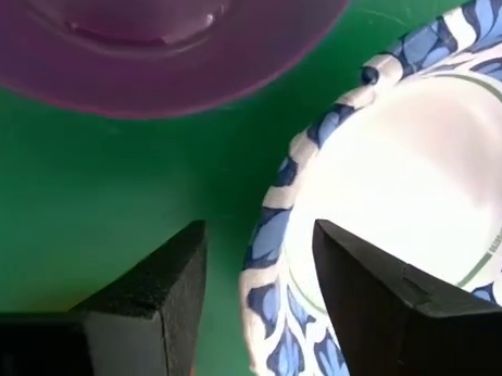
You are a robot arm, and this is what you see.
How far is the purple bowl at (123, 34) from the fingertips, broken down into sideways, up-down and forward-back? Left by 4.6 centimetres / up by 6.0 centimetres / forward by 2.3 centimetres.
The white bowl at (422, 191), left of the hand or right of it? Right.
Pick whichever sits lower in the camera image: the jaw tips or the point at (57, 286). The point at (57, 286).
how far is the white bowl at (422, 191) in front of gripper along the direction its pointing 4.3 centimetres.
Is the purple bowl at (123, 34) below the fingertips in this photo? No.
